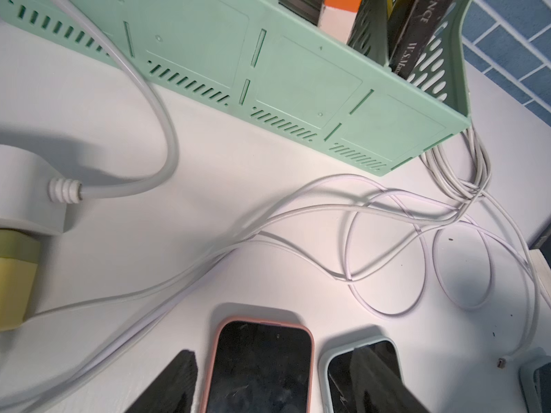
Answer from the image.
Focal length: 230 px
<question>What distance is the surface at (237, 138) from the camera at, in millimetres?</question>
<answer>It's 198 mm away.</answer>
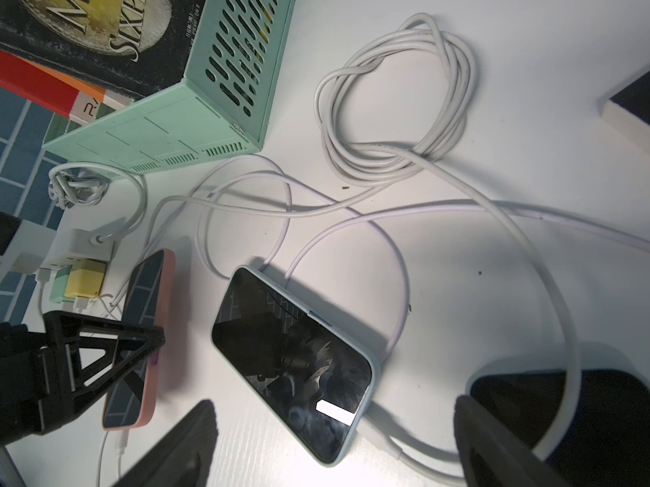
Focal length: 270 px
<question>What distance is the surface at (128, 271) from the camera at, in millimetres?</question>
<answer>It's 357 mm away.</answer>
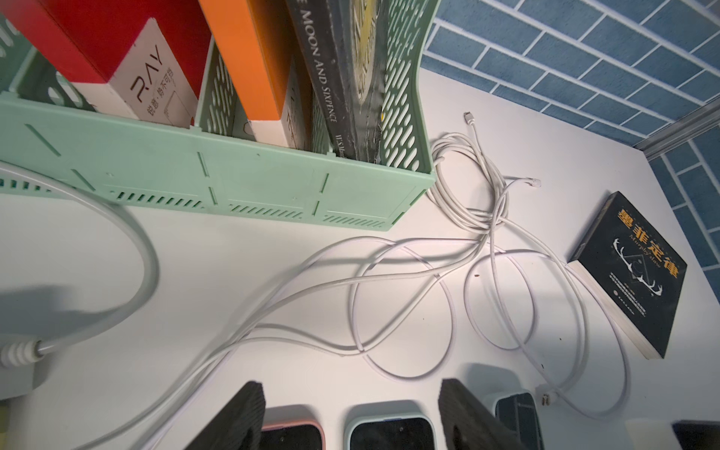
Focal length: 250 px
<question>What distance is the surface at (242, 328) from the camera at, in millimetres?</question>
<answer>It's 192 mm away.</answer>
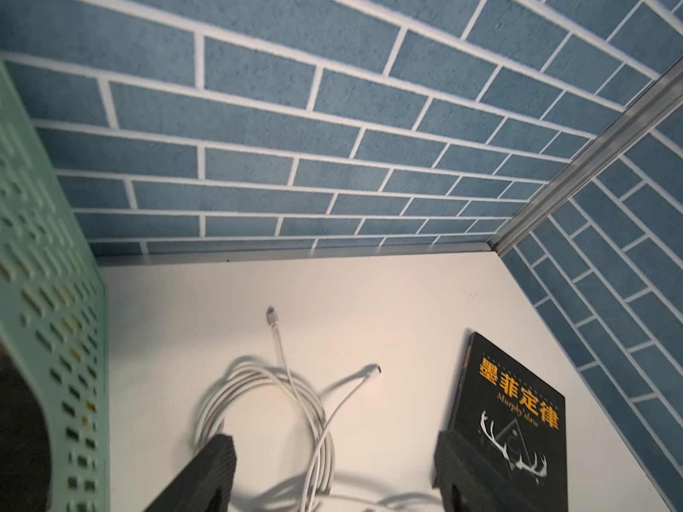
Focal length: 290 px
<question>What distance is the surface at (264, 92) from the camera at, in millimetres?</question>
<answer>It's 236 mm away.</answer>
